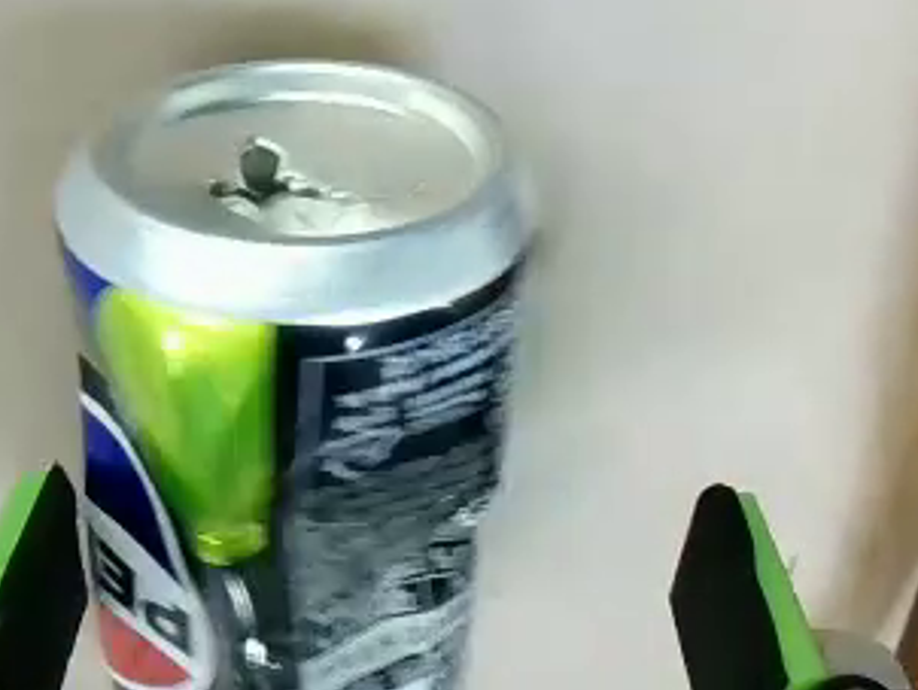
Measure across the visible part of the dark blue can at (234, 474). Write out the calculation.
Real span ~ 4.8 cm
Endpoints: (84, 487), (502, 453)
Apparent span = sqrt((502 - 84)**2 + (487 - 453)**2) = 419 px
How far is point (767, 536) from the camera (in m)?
0.126
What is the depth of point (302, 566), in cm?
11.5
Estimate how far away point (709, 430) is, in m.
0.185
